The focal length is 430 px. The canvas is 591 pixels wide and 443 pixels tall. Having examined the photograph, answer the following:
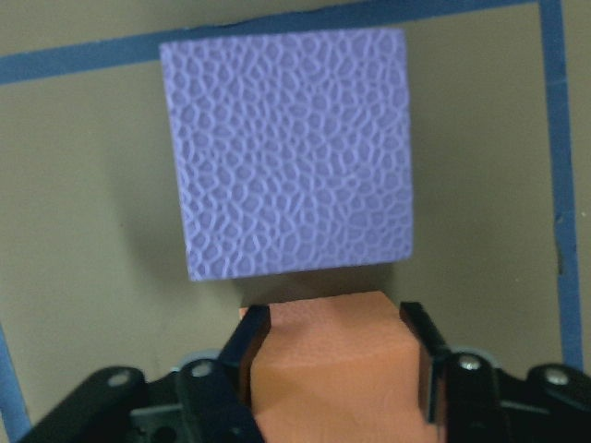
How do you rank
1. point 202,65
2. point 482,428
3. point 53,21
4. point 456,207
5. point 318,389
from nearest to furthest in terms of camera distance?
point 482,428 → point 202,65 → point 318,389 → point 53,21 → point 456,207

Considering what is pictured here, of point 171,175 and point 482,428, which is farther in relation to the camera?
point 171,175

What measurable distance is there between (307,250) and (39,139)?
0.385ft

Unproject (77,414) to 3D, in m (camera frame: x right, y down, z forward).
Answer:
(-0.048, 0.041, 0.091)

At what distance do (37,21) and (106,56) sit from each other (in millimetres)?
26

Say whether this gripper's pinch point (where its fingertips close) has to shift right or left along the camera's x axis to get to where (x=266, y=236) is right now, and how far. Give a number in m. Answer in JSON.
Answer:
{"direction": "left", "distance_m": 0.021}

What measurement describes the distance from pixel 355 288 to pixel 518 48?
0.391 feet

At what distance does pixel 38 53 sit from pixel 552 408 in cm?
19.2

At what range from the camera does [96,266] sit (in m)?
0.170

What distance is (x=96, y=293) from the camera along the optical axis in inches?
6.77

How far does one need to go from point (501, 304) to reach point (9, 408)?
213 millimetres

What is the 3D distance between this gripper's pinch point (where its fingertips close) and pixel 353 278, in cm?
2.9

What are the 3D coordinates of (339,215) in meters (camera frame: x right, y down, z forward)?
(0.009, -0.001, 0.111)

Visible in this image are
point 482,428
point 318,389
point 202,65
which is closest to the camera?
point 482,428

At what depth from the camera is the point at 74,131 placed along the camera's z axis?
16.2 centimetres

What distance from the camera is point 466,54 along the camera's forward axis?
0.173m

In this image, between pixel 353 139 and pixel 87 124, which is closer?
pixel 353 139

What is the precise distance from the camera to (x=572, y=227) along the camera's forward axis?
19.0 centimetres

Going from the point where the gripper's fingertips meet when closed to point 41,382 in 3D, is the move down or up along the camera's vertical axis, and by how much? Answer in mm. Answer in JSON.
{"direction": "down", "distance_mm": 28}

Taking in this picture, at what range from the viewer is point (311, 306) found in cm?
17.0

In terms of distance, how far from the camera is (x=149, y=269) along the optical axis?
0.567ft

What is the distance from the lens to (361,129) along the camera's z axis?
109mm

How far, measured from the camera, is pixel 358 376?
0.423 ft

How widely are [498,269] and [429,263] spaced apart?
0.032 metres

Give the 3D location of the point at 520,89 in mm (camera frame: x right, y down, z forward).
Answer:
(90, -54, 178)

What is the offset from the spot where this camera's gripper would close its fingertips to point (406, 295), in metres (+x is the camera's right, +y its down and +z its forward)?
(0.033, -0.006, 0.028)

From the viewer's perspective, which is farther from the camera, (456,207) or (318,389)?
(456,207)
